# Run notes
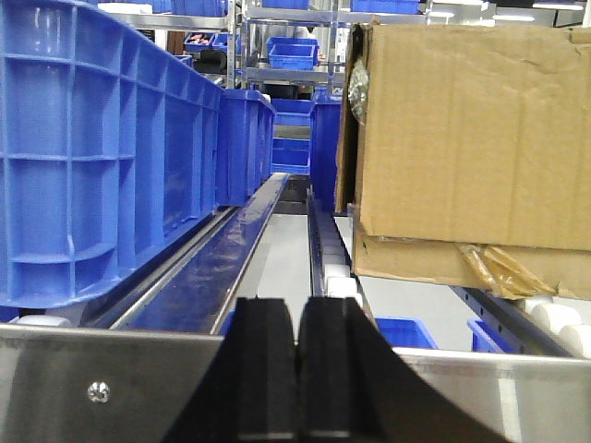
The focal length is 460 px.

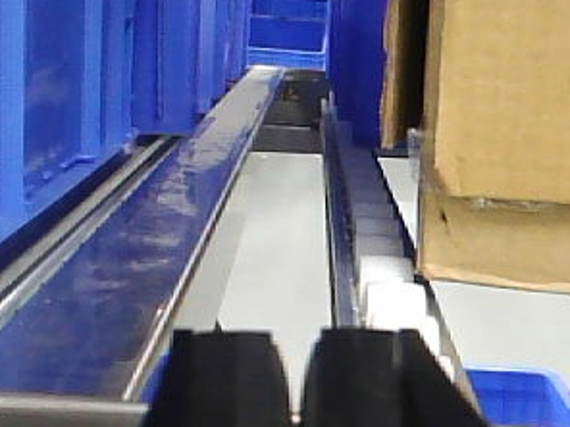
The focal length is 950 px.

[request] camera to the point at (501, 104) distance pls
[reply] 13.0 inches or so.
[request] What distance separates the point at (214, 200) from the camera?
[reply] Around 17.1 inches.
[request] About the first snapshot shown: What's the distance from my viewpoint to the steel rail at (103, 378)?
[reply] About 8.1 inches.
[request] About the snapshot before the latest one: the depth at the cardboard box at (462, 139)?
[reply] Close to 12.8 inches.
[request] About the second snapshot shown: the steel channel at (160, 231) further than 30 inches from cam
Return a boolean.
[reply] False
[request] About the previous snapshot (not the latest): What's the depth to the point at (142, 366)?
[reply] Depth: 7.8 inches.
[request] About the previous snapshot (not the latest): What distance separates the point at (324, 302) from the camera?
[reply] It's about 4.2 inches away.
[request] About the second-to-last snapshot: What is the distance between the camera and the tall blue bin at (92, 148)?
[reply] The camera is 10.4 inches from the tall blue bin at (92, 148).
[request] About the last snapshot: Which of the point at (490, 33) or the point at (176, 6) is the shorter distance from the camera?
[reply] The point at (490, 33) sits closer.
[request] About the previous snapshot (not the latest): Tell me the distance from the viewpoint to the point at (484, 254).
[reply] Somewhere near 13.3 inches.
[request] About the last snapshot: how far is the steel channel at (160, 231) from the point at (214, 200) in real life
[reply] About 1.9 inches, straight-line.
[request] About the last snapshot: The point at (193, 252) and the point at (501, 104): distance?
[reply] Approximately 5.2 inches.
